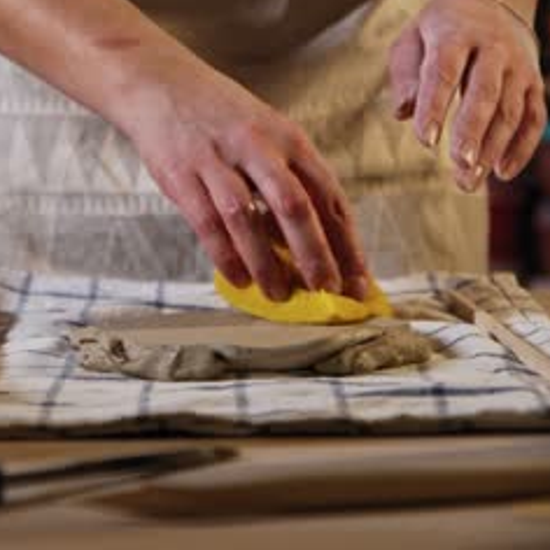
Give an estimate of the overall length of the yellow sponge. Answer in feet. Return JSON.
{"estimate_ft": 0.3}
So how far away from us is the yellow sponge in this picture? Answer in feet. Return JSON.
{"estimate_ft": 4.5}
